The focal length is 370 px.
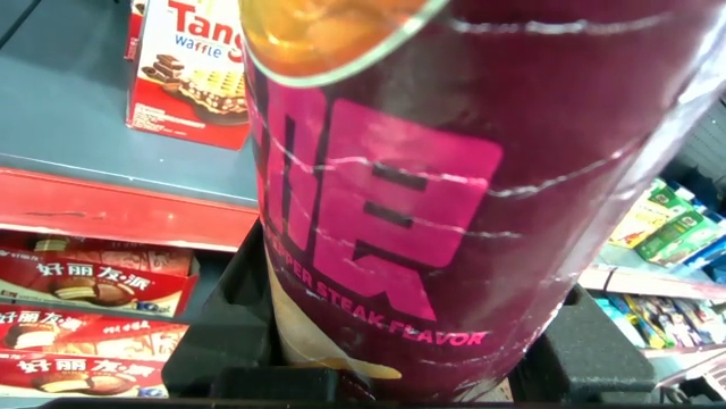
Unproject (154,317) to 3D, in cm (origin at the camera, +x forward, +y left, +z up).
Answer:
(46.7, 25.9, -14.4)

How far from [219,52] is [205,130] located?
0.222 ft

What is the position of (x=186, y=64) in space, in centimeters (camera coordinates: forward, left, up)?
(26.4, 12.4, 9.9)

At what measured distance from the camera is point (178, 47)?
0.255m

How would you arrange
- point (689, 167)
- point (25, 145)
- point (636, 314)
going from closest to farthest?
point (25, 145) → point (689, 167) → point (636, 314)

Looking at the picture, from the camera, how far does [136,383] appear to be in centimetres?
44.2

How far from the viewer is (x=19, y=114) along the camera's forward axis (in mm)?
247

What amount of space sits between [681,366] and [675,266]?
0.859 meters

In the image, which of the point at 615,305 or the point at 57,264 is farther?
the point at 615,305

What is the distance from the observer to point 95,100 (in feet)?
0.951

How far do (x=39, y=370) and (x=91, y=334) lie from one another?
0.059m

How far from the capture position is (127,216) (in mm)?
251

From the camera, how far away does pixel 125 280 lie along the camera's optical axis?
1.643 feet

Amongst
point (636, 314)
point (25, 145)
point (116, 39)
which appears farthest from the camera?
point (636, 314)

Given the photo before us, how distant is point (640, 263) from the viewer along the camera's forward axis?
0.686m

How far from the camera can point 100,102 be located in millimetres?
291

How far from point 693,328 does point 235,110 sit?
73.85 inches

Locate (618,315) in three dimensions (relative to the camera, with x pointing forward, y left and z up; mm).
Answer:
(1186, -830, -359)

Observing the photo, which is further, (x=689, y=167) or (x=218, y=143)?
(x=689, y=167)

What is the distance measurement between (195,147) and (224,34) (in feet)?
0.320

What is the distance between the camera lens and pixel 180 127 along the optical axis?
29.8 centimetres

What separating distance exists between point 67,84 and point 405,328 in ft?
1.132
